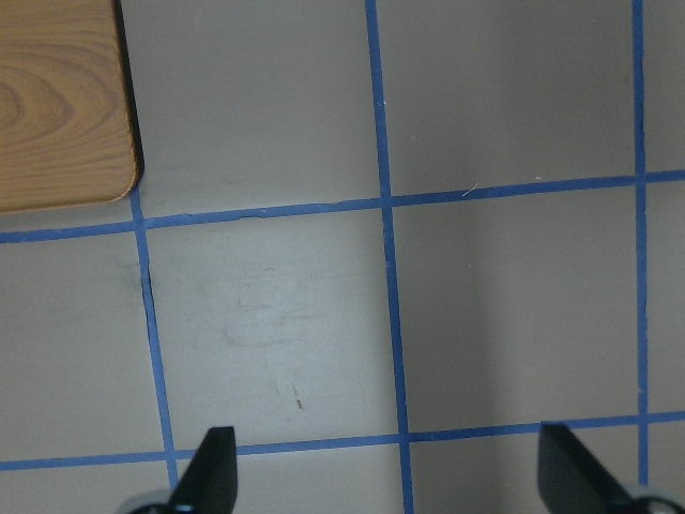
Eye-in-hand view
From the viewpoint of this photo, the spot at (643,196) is 0.468m away.
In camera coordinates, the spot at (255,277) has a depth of 0.485m.
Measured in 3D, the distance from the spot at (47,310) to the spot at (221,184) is 0.216m.
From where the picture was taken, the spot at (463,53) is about 0.456m away.
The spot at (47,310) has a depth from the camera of 0.492m.
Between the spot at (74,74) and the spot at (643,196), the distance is 0.548m.
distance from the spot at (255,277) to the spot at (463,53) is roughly 0.289m
